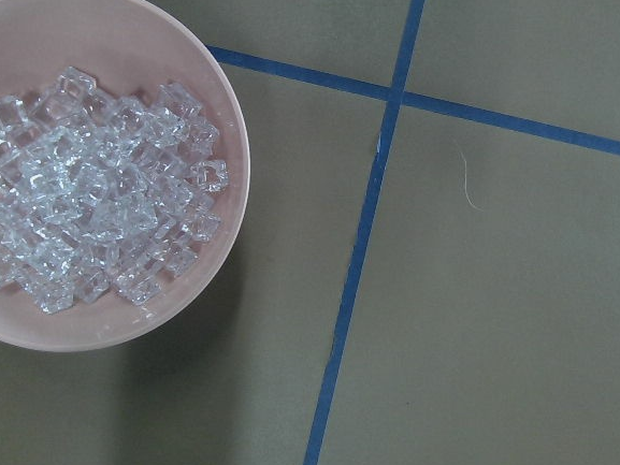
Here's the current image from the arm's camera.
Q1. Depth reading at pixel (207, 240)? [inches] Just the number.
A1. 13.2

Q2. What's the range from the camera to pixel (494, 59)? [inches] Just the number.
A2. 14.4

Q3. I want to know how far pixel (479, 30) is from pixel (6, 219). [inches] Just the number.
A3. 13.8

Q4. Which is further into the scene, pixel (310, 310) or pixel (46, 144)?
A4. pixel (310, 310)

